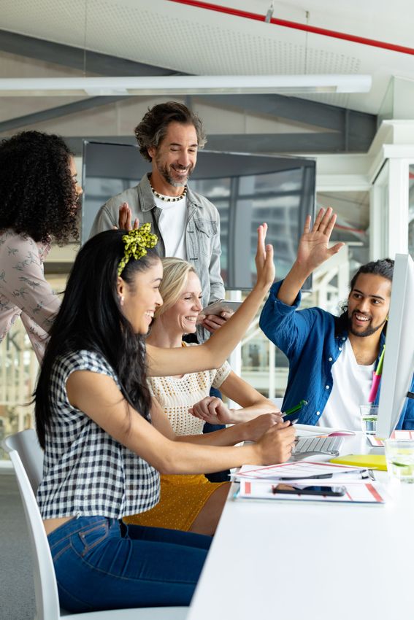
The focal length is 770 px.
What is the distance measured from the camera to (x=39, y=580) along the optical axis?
129 cm

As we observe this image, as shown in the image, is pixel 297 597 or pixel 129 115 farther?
pixel 129 115

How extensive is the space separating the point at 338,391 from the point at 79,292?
50.2 inches

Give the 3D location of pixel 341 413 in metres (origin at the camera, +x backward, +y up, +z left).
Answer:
(-2.58, -0.35, -0.45)

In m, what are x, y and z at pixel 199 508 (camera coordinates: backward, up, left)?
(-1.87, -0.48, 0.02)

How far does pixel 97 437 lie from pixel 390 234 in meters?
3.90

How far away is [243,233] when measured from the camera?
5.00m

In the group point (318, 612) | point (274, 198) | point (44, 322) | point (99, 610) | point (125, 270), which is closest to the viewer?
point (318, 612)

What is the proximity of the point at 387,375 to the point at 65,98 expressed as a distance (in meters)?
4.78

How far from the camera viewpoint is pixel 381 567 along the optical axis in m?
0.94

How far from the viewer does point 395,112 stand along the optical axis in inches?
197

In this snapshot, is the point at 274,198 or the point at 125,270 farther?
the point at 274,198

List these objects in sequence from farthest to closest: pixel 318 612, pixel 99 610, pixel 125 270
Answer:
pixel 125 270
pixel 99 610
pixel 318 612

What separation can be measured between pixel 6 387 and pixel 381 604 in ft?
17.3

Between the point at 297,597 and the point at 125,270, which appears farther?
the point at 125,270

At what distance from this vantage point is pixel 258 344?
5.74m

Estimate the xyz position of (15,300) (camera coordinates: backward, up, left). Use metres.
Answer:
(-2.31, 0.03, 0.57)

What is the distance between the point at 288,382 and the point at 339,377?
0.75 feet

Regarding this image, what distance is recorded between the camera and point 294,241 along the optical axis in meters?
5.06

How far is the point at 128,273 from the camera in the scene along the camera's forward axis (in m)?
1.65

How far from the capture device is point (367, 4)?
4035 mm

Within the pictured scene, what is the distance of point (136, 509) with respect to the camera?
152 centimetres

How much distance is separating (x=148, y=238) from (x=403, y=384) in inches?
24.7
